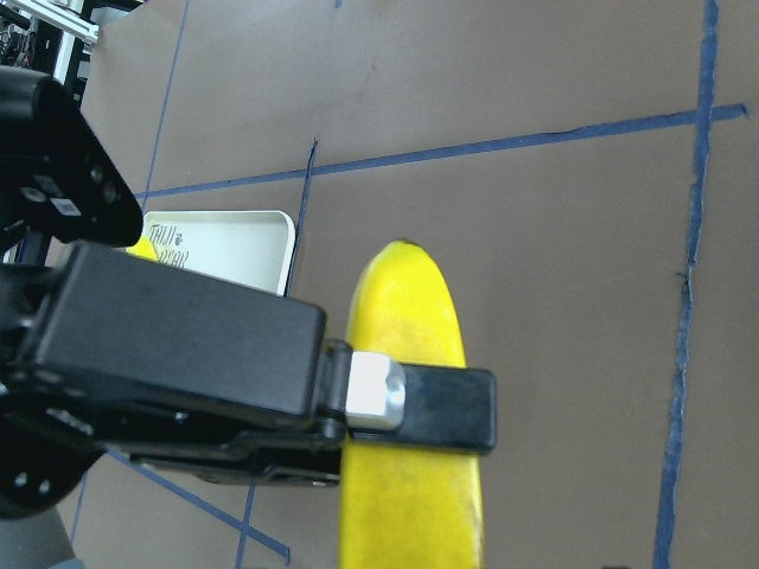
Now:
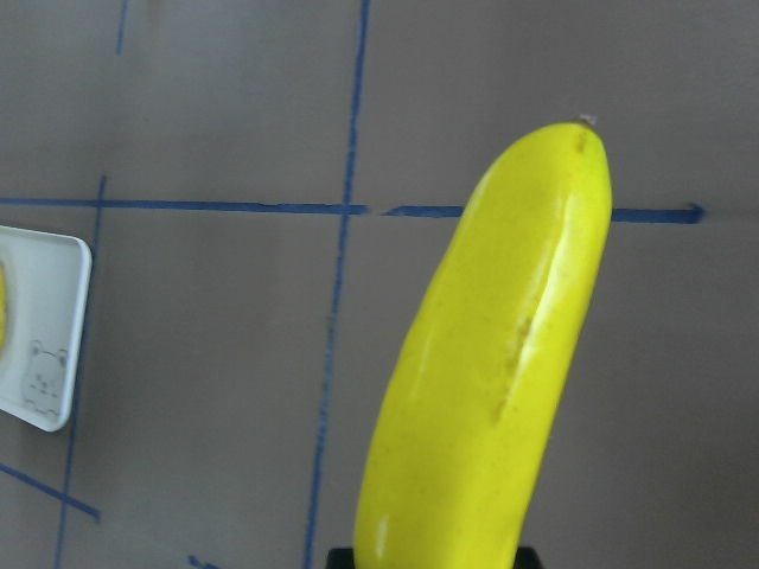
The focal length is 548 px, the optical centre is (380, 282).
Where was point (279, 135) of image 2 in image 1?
[574, 43]
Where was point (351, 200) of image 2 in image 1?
[714, 101]
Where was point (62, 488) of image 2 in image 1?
[241, 516]
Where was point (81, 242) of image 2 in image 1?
[286, 216]
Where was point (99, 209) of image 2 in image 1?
[307, 178]
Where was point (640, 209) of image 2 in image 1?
out of view
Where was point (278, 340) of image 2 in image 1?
[583, 313]
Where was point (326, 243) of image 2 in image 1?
[669, 167]
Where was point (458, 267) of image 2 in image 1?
out of view
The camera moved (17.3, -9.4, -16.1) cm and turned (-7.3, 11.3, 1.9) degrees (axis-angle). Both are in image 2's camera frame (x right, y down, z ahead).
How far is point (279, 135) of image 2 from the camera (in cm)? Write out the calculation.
Same point in image 1: (574, 43)
Lens distortion: small
With the camera's turn undone = (574, 43) rotated by (7.3, -11.3, -1.9) degrees = (458, -36)
Parallax in x = 458 − 279 = 179 px
Pixels from centre = 458 − 380 = 78 px
Depth = (focal length × move right − pixels from centre × move ahead) / parallax = (548 × 17.3 − 78 × (-16.1)) / 179 = (9480.4 − (-1255.8)) / 179 = 10736.2 / 179 = 60.0 cm
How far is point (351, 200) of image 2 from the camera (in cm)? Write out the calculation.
Same point in image 1: (714, 101)
Lens distortion: small
With the camera's turn undone = (714, 101) rotated by (7.3, -11.3, -1.9) degrees = (586, 32)
Parallax in x = 586 − 351 = 235 px
Pixels from centre = 586 − 380 = 206 px
Depth = (focal length × move right − pixels from centre × move ahead) / parallax = (548 × 17.3 − 206 × (-16.1)) / 235 = (9480.4 − (-3316.6)) / 235 = 12797 / 235 = 54.5 cm
